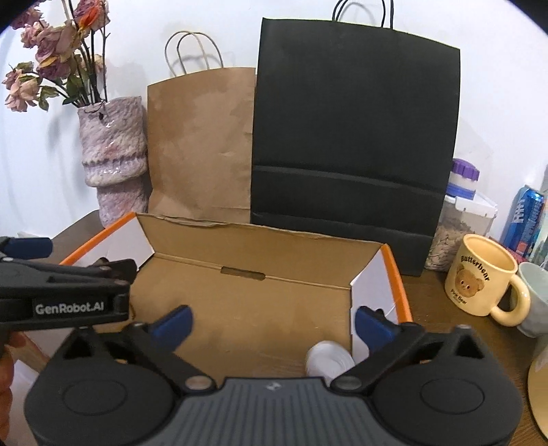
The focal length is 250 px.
Q1. What depth does the camera see point [77, 241] at?
A1. 15.2 inches.

Q2. Which has the larger distance to the camera, point [405, 78] or point [97, 103]?
A2. Point [97, 103] is deeper.

Q3. Measure point [151, 120] to point [286, 324], straight line.
A3. Somewhere around 15.9 inches.

Q4. What distance separates point [299, 234] from point [405, 78]?
A4. About 9.1 inches, straight-line.

Q5. Could you estimate how far point [465, 305] is from the camera?
A5. Approximately 10.4 inches.

Q6. Say the depth of point [286, 324].
A6. 10.3 inches or so.

